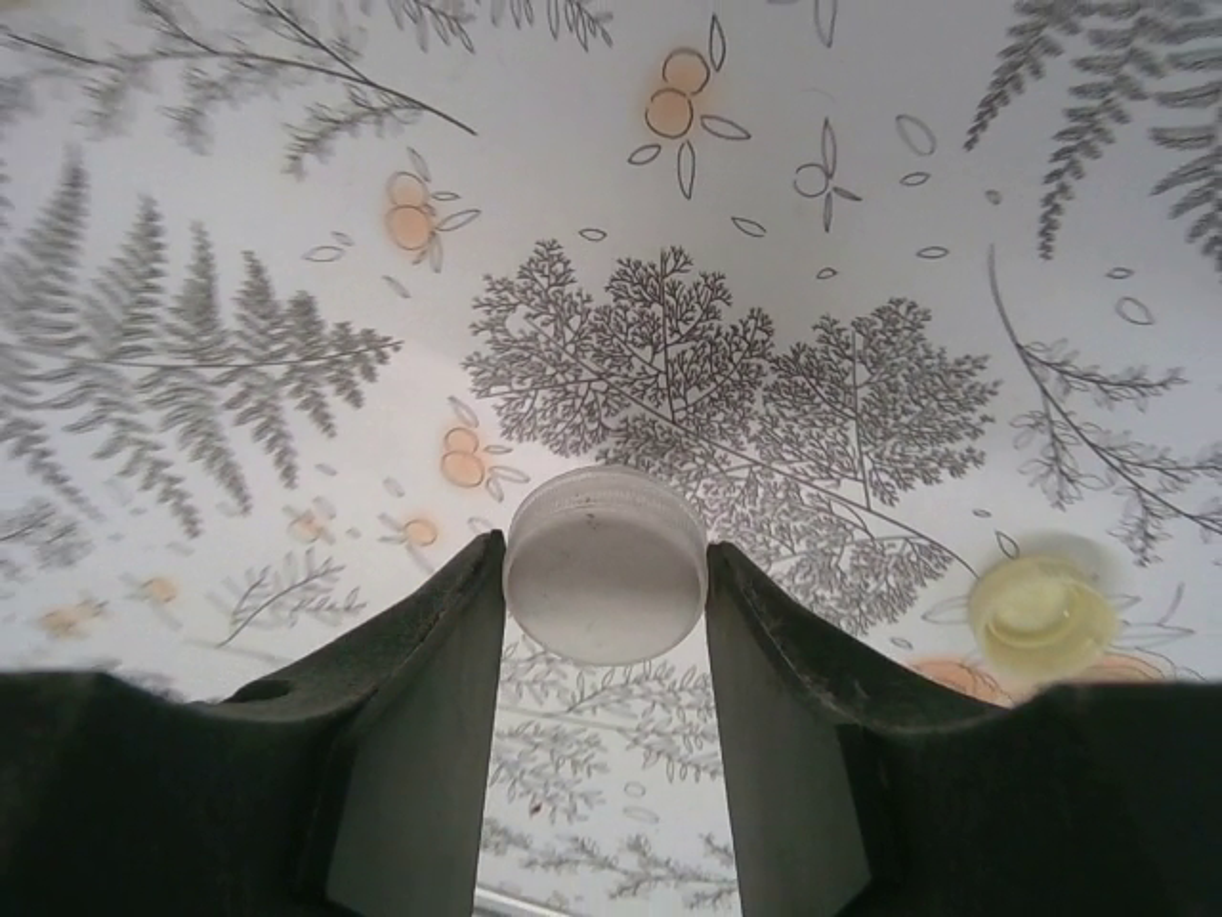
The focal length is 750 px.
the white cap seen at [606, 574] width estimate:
1.4 inches
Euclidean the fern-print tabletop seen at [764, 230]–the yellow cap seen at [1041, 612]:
4.4 inches
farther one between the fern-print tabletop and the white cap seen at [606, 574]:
the fern-print tabletop
